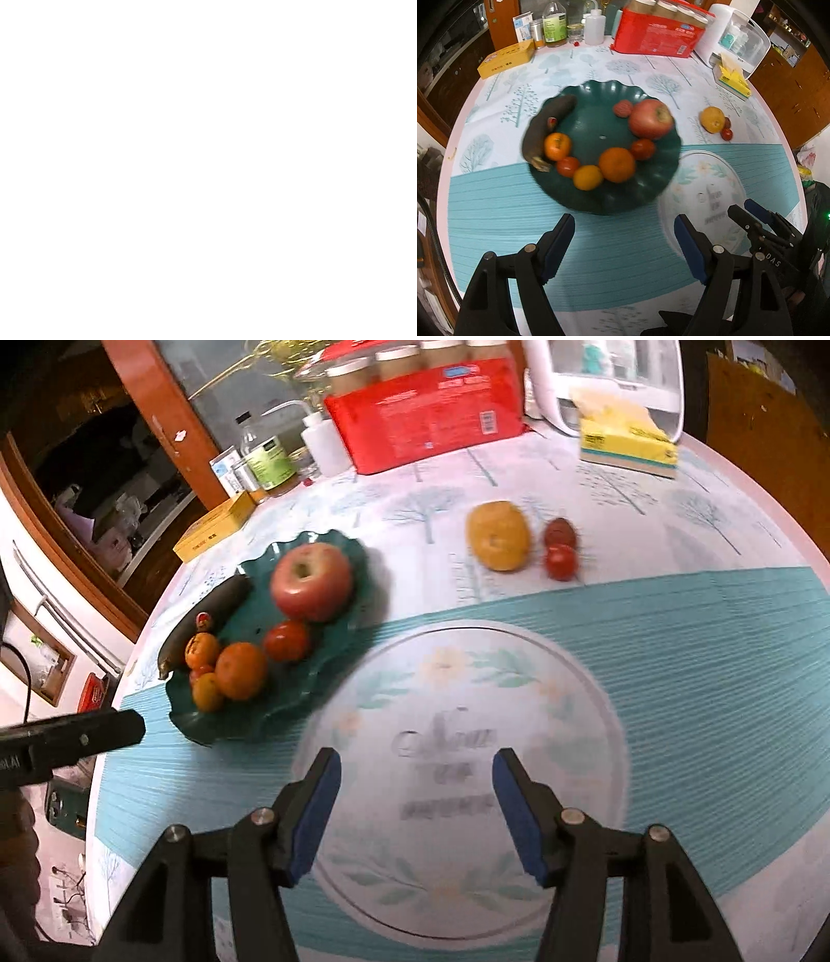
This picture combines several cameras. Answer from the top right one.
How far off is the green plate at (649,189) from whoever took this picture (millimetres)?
It's roughly 210 millimetres from the lens.
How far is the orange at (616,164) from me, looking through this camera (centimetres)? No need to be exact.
About 19 centimetres.
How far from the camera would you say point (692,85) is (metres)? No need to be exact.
Depth: 0.35 metres.
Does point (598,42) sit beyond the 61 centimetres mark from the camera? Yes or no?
No
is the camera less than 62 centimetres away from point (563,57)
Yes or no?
Yes
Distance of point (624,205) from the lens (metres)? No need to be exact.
Roughly 0.19 metres from the viewpoint.
